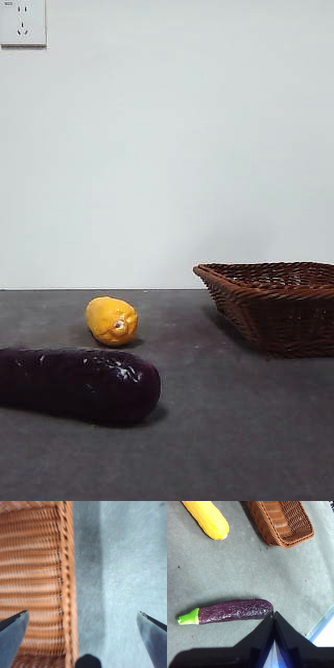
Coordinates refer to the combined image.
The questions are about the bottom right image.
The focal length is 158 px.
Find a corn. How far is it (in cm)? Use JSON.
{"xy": [209, 518], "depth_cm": 27.6}
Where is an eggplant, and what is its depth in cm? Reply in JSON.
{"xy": [234, 611], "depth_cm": 26.1}
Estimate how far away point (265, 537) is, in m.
0.39
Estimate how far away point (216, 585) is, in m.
0.29
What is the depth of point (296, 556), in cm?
49.7
